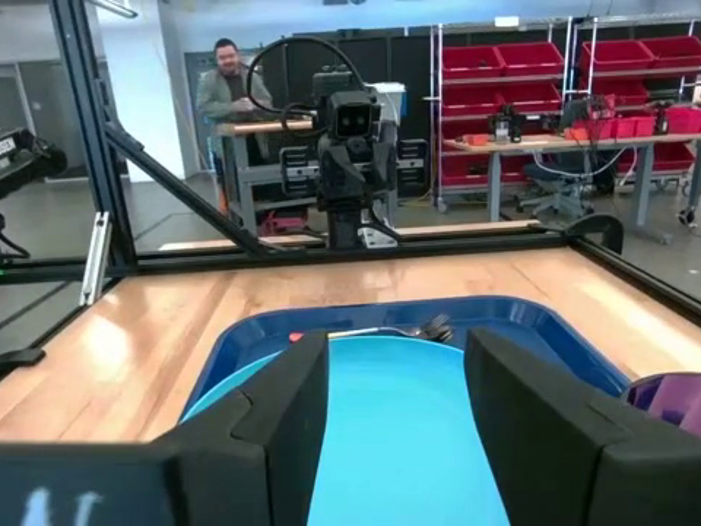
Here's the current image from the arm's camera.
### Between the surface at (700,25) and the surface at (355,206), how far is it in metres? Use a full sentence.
A straight line from the surface at (355,206) to the surface at (700,25) would be 5.34 m long.

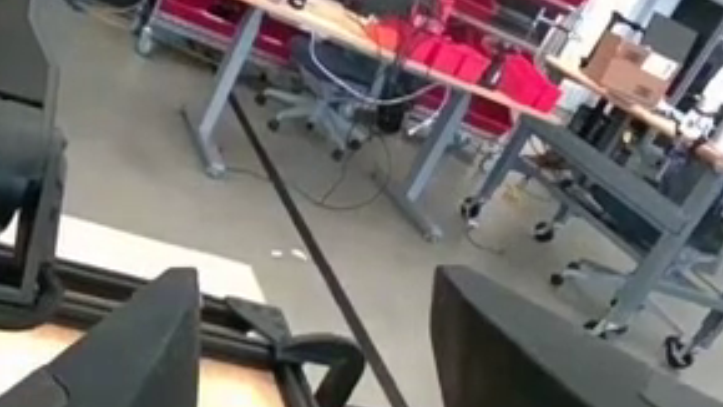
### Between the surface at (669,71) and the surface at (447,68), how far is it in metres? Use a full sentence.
A straight line from the surface at (447,68) to the surface at (669,71) would be 1.03 m long.

